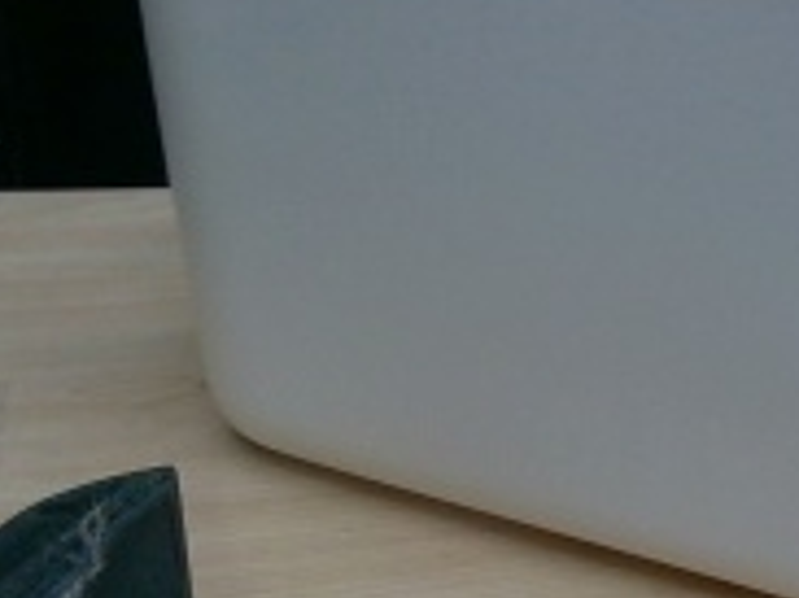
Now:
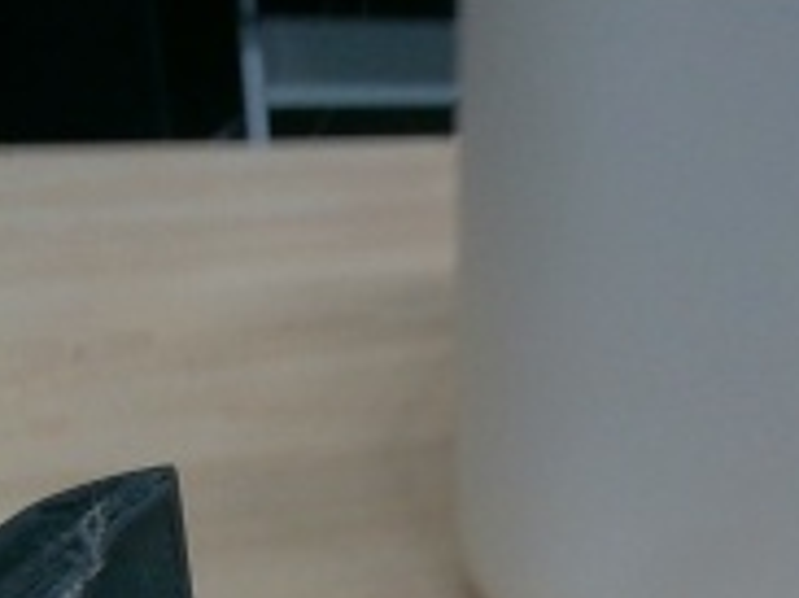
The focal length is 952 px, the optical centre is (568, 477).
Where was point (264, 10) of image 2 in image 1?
hidden
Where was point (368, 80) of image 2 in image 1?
hidden
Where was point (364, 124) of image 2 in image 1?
hidden
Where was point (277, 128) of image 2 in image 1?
hidden
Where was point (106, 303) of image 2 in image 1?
hidden
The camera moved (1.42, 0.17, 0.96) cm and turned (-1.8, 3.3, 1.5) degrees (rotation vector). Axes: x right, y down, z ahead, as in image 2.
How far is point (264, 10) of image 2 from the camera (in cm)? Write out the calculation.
Same point in image 1: hidden, so can't triangulate
Estimated depth ≈ 170.4 cm
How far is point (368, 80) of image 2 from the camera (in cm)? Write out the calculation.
Same point in image 1: hidden, so can't triangulate
Estimated depth ≈ 181.4 cm
